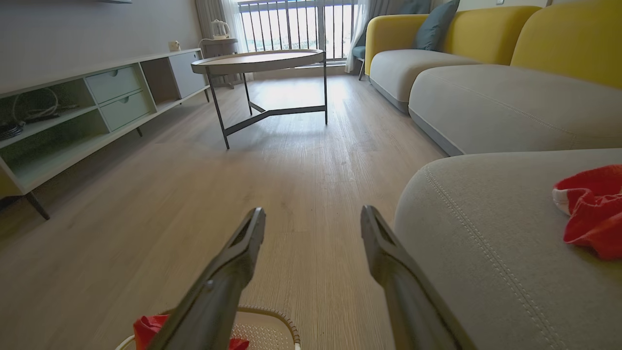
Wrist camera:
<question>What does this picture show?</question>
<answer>It shows a gripper's view of a living room with a sofa, a low cabinet, a table and some red cloth.</answer>
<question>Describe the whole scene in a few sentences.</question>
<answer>A living room with a wooden floor has a grey and yellow sofa along the right and a pale green cabinet along the left. A table with thin dark legs stands between them, in front of a bright window with railings outside. In the foreground, two dark gripper fingers reach in above a woven container holding something red, and another red cloth lies on the sofa.</answer>
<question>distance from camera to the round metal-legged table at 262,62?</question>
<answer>45.8 inches</answer>
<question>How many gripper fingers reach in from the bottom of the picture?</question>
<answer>There are two gripper fingers.</answer>
